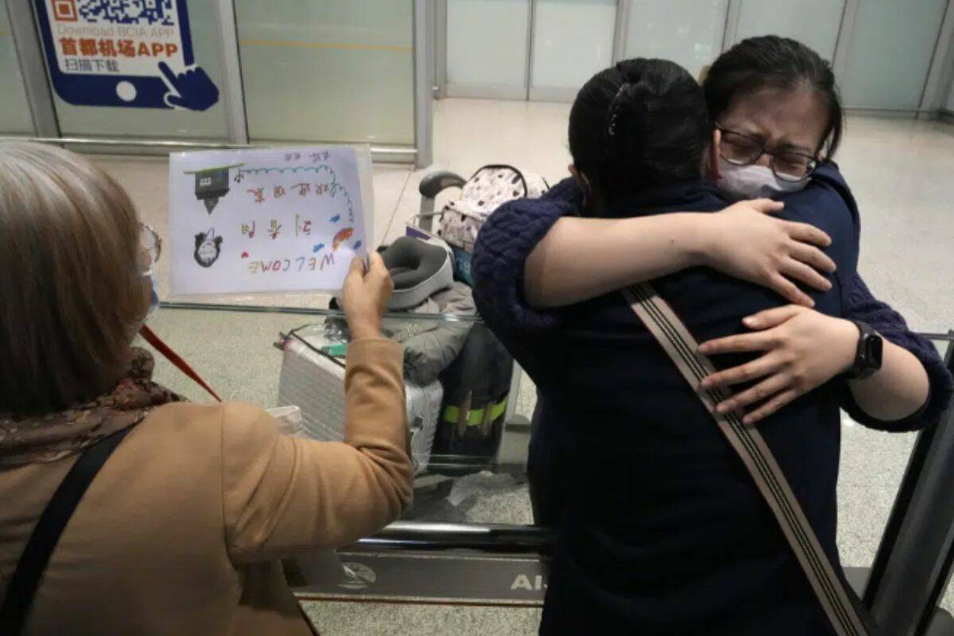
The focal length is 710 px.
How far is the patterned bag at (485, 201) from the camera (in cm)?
189.6
